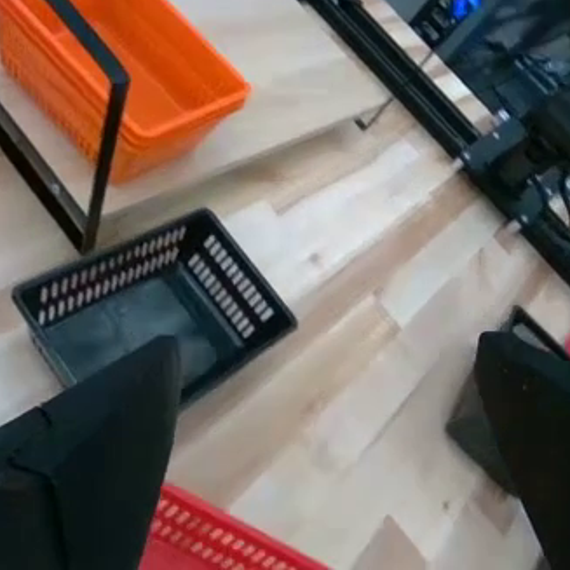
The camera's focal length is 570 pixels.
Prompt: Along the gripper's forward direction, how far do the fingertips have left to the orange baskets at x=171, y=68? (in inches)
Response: Around 14.2in.

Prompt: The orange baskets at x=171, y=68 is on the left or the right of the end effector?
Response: Left.

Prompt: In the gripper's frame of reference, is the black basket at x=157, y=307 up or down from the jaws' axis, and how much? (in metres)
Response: 0.118m down.

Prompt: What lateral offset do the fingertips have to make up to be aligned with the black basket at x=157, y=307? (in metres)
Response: 0.099m left.

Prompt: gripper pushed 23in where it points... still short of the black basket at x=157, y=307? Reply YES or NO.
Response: NO.

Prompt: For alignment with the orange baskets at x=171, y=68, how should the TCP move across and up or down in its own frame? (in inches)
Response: 3.7in left; 1.9in up.

